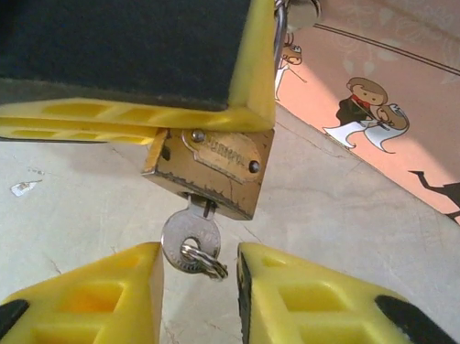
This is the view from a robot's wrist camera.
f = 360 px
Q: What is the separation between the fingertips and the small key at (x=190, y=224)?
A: About 13 mm
